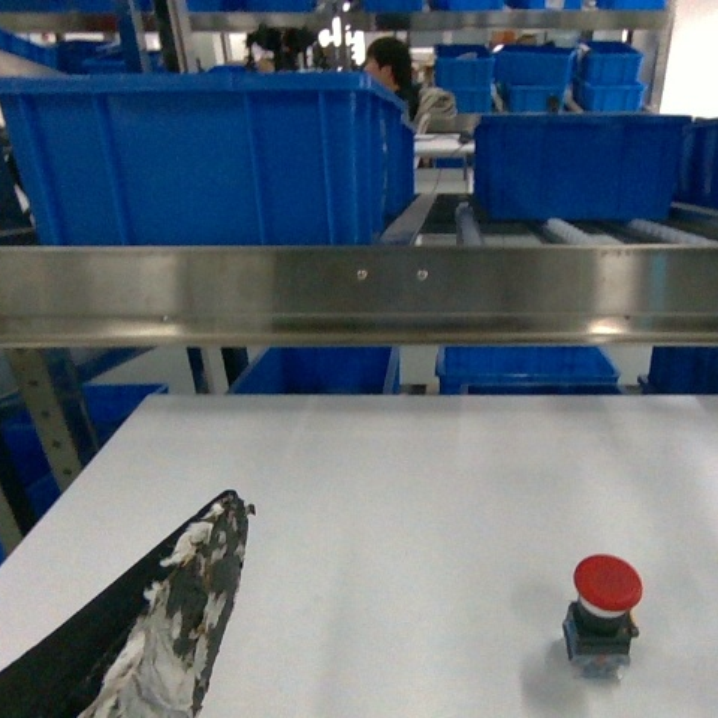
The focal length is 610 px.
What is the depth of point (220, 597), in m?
0.09
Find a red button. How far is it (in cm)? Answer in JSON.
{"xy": [606, 579], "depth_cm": 34.0}
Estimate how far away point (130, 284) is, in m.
0.56
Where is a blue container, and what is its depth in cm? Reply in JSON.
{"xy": [576, 165], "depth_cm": 100.4}
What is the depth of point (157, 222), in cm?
56.6
